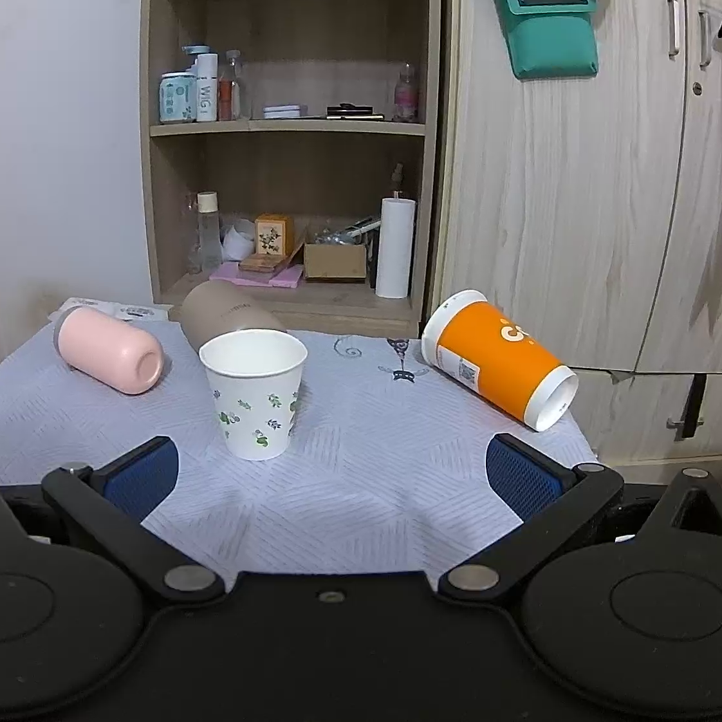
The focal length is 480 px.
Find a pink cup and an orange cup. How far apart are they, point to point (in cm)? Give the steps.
Pink cup: at (119, 354), depth ≈ 39.4 cm
Orange cup: at (470, 340), depth ≈ 41.6 cm
Difference across the image ≈ 31.1 cm
Depth difference = 41.6 - 39.4 = 2.2 cm
Total distance = √(difference across the image² + depth difference²) = √(31.1² + 2.2²) = 31.2 cm
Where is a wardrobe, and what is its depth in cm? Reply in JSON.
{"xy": [587, 197], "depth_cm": 63.5}
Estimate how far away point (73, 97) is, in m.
1.048
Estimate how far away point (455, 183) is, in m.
0.660
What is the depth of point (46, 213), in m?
1.198
